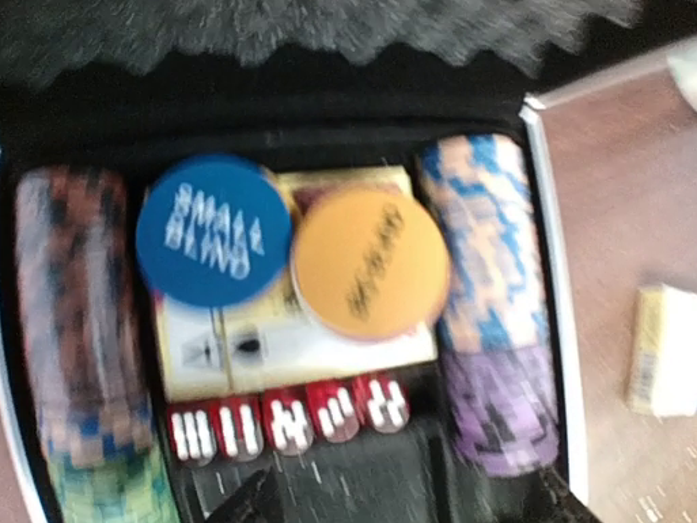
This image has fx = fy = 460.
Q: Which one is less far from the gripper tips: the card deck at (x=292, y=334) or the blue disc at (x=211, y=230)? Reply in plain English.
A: Of the card deck at (x=292, y=334) and the blue disc at (x=211, y=230), the one the claw is nearest to is the card deck.
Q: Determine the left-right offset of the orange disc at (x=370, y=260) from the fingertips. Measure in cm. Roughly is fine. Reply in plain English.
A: The side-to-side move that centers the gripper on the orange disc at (x=370, y=260) is 1 centimeter left.
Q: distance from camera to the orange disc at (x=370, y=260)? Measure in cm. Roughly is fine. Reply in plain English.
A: Relative to the camera, the orange disc at (x=370, y=260) sits at a depth of 14 centimeters.
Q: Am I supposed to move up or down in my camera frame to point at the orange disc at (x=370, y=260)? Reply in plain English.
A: For pointing at the orange disc at (x=370, y=260), the required shift in the wrist image is up.
